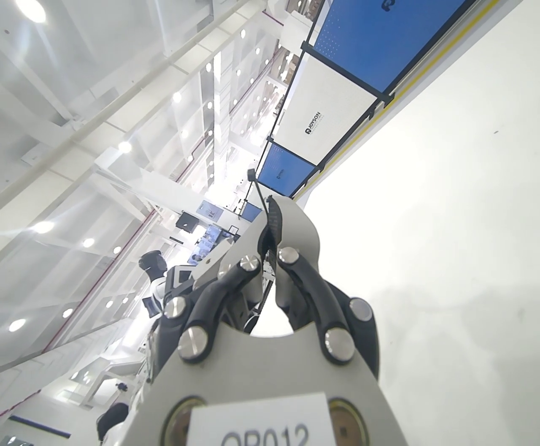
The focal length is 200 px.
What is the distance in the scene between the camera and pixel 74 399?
4.107 m

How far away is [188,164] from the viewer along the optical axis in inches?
254.72

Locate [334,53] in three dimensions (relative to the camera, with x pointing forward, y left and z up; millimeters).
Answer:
(1890, -602, 1568)

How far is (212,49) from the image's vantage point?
5000mm

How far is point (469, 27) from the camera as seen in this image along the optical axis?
4.279ft

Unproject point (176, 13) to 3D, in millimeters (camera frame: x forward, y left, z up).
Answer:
(4376, 2265, 4632)

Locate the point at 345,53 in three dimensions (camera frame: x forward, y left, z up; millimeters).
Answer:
(1859, -694, 1542)

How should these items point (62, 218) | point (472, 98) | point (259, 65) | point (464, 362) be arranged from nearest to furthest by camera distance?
point (464, 362) → point (472, 98) → point (62, 218) → point (259, 65)

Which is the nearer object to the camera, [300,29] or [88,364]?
[88,364]

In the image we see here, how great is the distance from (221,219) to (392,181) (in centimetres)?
491.1

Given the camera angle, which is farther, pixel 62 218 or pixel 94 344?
pixel 94 344

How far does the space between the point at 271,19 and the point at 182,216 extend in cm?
665.3

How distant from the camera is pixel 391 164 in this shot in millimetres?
344

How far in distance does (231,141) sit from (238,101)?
1478mm

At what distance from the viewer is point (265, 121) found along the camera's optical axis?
6.872 metres

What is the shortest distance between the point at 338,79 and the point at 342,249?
2341mm

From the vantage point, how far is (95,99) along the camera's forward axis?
3919 millimetres

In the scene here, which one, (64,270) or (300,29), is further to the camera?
(300,29)

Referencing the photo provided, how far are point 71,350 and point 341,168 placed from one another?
7.875m

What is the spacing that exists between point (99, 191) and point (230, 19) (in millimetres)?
5790

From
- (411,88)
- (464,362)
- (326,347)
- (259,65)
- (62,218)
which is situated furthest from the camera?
(259,65)

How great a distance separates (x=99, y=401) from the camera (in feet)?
13.757

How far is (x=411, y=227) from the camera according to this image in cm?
24.1
